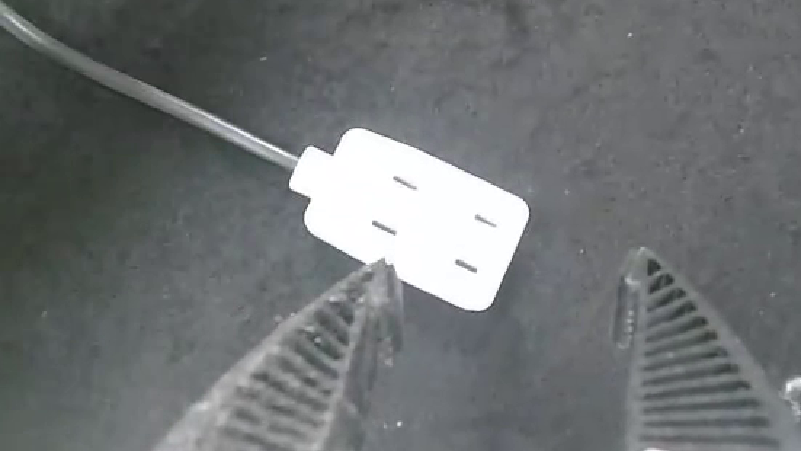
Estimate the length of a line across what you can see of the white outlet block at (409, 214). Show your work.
Actual span ≈ 5.7 cm
Opposite edges: (298, 162), (509, 261)
Apparent span = √((509 − 298)² + (261 − 162)²) = 233 px
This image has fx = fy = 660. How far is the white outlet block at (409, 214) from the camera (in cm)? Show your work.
Depth = focal length × actual span / apparent span = 660 × 5.7 / 233 = 16.1 cm
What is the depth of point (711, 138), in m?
0.197
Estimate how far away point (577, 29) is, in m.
0.195
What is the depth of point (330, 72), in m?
0.179
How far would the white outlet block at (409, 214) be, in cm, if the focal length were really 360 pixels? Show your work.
Depth = focal length × actual span / apparent span = 360 × 5.7 / 233 = 8.8 cm
